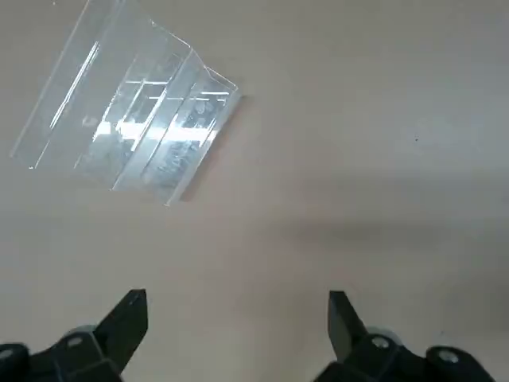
Which way is the holder @ (130, 132) from the fingertips, left or right, and how far?
(A) right: 18.7 cm (B) left: 18.7 cm
Answer:
(B)
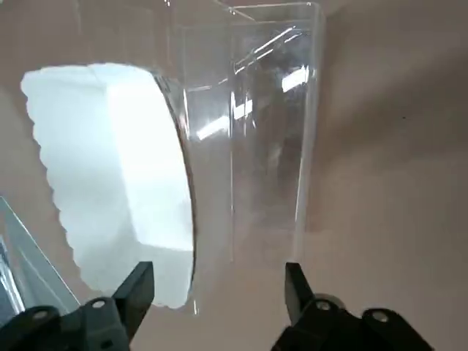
Which way is the holder @ (110, 183) from the fingertips, left or right, and how far?
(A) right: 9.4 cm (B) left: 9.4 cm
Answer:
(B)
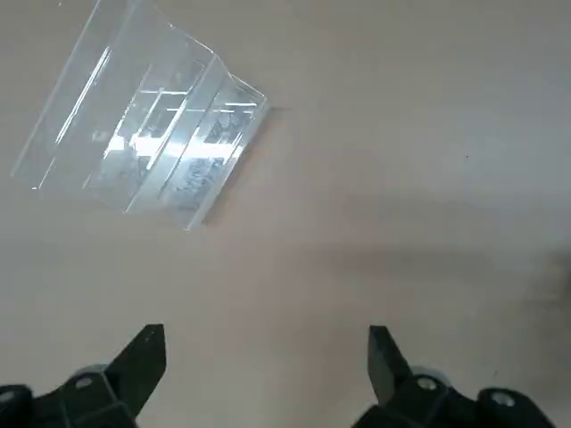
Which way is the holder @ (142, 155) from the fingertips, left or right, and how far?
(A) left: 19.1 cm (B) right: 19.1 cm
Answer:
(A)
